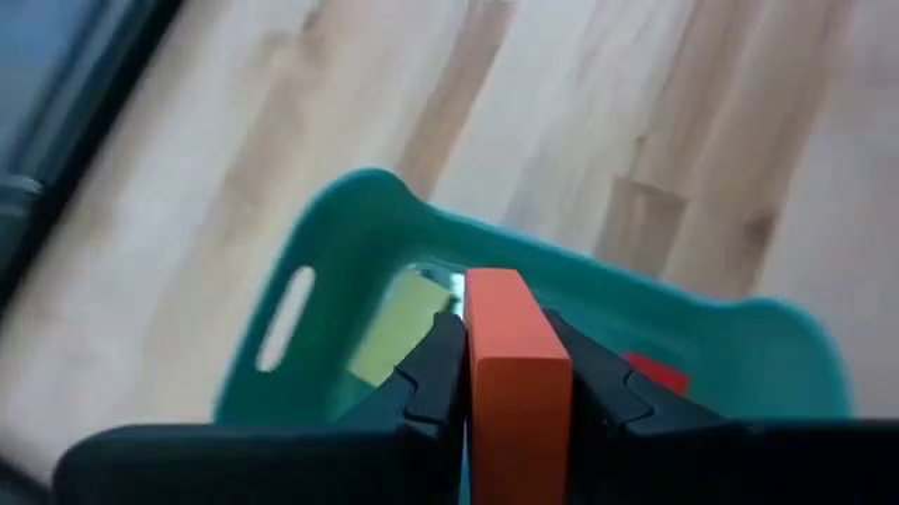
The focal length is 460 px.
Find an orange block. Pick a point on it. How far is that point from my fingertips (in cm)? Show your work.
Where the fingertips would meet: at (496, 336), depth ~ 11.0 cm
Orange block: at (513, 382), depth ~ 6.7 cm
Forward = object depth - fingertip depth = 6.7 - 11.0 = -4.3 cm
Right of the fingertips ~ -0.1 cm
Down from the fingertips ~ -0.1 cm
Distance = sqrt(forward**2 + right**2 + down**2) = sqrt((-4.3)**2 + (-0.1)**2 + (-0.1)**2) = 4.3 cm
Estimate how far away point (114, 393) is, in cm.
27.6
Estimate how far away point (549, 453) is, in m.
0.07
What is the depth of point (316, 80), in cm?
29.4
